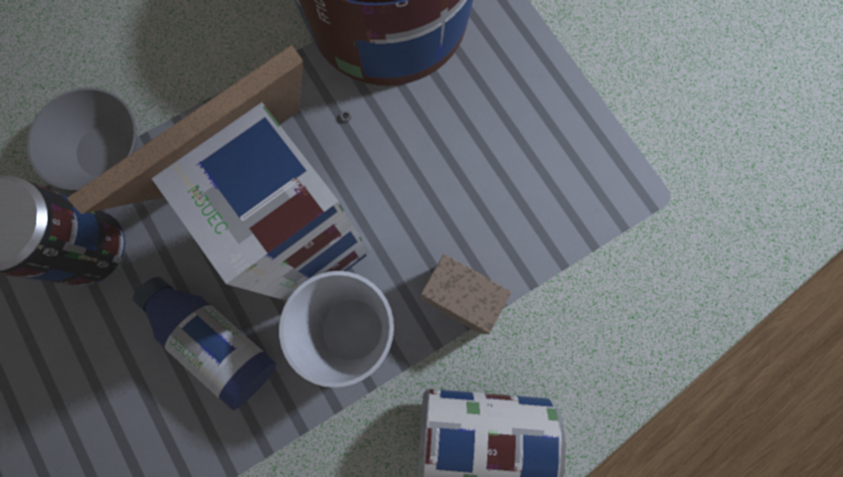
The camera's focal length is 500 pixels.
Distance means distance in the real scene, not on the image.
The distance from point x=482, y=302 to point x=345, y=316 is 0.133m.
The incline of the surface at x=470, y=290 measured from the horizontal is 0 degrees.
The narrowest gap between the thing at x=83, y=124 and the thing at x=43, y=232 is 0.009m.
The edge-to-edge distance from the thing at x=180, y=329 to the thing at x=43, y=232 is 0.047m.
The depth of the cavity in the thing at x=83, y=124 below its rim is 0.033m.
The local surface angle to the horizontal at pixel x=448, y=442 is 4 degrees.
